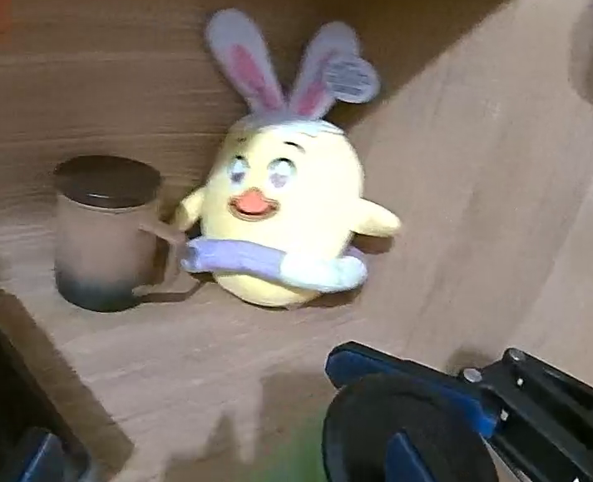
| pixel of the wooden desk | 141,398 |
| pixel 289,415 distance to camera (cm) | 37.5 |
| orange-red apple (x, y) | orange-red apple not found |
